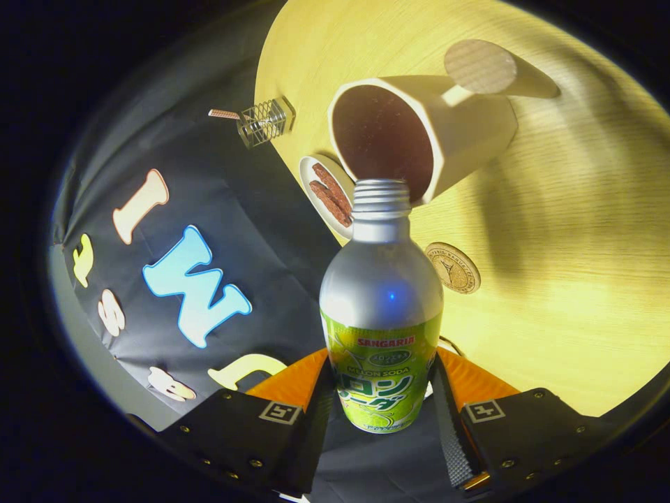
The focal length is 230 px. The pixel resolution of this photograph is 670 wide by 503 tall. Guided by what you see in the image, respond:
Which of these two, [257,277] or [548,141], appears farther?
[257,277]

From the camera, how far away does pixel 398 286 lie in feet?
0.29

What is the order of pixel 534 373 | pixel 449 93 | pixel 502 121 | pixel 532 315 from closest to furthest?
pixel 449 93 → pixel 502 121 → pixel 532 315 → pixel 534 373

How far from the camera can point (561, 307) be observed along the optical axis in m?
0.15

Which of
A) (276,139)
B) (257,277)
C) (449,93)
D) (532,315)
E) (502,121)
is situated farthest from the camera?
(257,277)

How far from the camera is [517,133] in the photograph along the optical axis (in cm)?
11.5

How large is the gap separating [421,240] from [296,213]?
483 mm

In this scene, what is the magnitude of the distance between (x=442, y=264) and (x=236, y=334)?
0.68 metres

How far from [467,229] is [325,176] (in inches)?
11.54

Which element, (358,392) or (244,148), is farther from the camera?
(244,148)

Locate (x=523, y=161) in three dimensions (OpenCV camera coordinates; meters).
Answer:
(0.148, -0.091, 0.126)

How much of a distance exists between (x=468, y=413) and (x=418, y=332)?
0.05 meters

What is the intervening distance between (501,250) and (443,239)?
92mm

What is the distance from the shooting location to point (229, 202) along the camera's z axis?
690mm

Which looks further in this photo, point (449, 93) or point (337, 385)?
point (337, 385)

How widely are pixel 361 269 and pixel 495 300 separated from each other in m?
0.27

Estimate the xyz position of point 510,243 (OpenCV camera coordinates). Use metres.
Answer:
(0.181, -0.012, 0.188)

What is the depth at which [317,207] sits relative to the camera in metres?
0.56

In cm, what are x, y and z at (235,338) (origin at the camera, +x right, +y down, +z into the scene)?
(-35.0, 32.1, 66.9)

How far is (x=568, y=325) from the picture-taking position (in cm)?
14.6

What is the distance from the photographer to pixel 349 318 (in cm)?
9.2

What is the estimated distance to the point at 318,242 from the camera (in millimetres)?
731

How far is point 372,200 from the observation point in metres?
0.09
